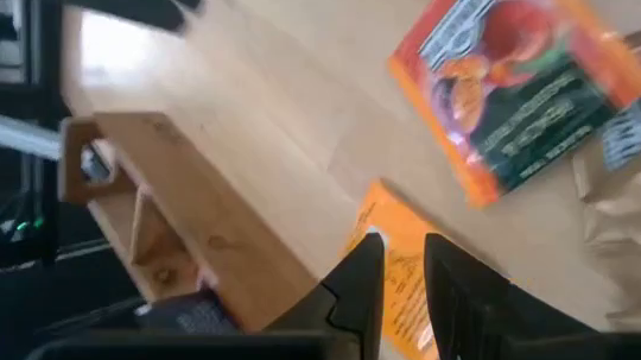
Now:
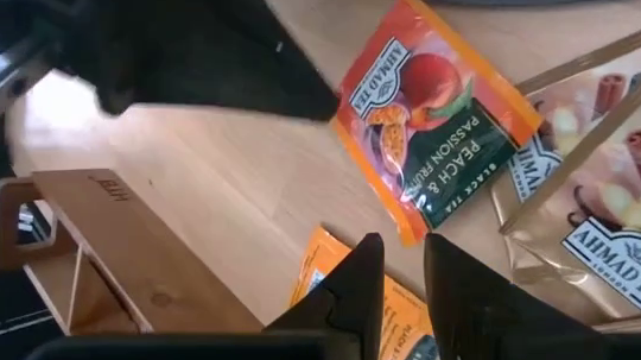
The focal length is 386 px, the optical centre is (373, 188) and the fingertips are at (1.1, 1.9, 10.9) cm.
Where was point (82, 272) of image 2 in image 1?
[142, 212]
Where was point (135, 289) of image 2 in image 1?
[192, 231]
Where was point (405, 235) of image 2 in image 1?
[471, 198]
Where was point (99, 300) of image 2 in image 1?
[158, 239]
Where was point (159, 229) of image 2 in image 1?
[212, 175]
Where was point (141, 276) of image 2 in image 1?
[198, 219]
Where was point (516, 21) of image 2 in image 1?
out of view
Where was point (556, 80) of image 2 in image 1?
out of view
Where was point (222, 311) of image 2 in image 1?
[274, 259]
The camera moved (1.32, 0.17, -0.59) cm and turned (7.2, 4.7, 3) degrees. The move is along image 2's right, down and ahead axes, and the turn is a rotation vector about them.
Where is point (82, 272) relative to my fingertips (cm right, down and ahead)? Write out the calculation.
Same point in image 1: (142, 212)
Lens distortion: small, but the parallax is too slight for a reliable depth
Estimated depth ≈ 23.2 cm
Right of the camera ≈ -17.7 cm
Down from the camera ≈ 5.1 cm
Offset = (right, down, depth) - fingertips = (-17.7, 5.1, 23.2) - (1.1, 1.9, 10.9) = (-18.8, 3.2, 12.3) cm
Between the fingers? no
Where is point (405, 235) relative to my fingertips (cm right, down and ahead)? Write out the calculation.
Same point in image 1: (471, 198)
Lens distortion: small
With the camera's turn undone = (471, 198) rotated by (-7.2, -4.7, -3) degrees = (440, 242)
Shift in x = 440 - 405 = 35 px
Pixels from centre = 440 - 373 = 67 px
Depth = (focal length · move right - pixels from centre · move ahead) / shift = (386 · 1.32 - 67 · (-0.59)) / 35 = (509.52 - (-39.53)) / 35 = 549.05 / 35 = 15.7 cm
Right of the camera = (x - centre x) · depth / focal length = (405 - 373) · 15.7 / 386 = 1.3 cm
Down from the camera = (y - centre y) · depth / focal length = (235 - 188) · 15.7 / 386 = 1.9 cm
Offset = (right, down, depth) - fingertips = (1.3, 1.9, 15.7) - (1.1, 1.9, 10.9) = (0.2, 0.0, 4.8) cm
Between the fingers? no
